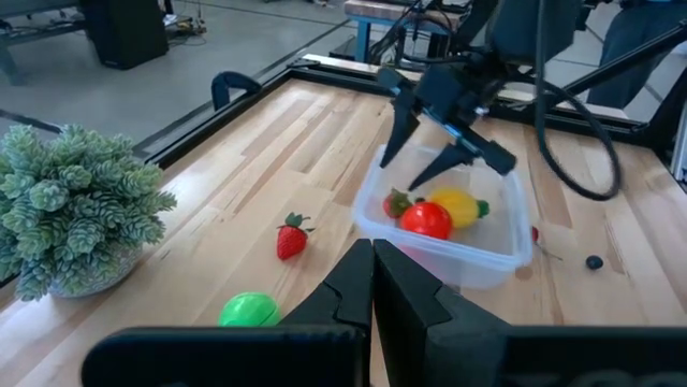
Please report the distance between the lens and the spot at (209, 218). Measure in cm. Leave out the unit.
40.9

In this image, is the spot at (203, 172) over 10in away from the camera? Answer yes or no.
yes

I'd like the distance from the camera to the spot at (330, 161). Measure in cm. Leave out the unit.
52.6

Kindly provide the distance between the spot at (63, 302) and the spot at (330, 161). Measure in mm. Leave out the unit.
349

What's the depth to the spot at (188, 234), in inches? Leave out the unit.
15.2

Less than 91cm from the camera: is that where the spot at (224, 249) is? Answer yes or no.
yes

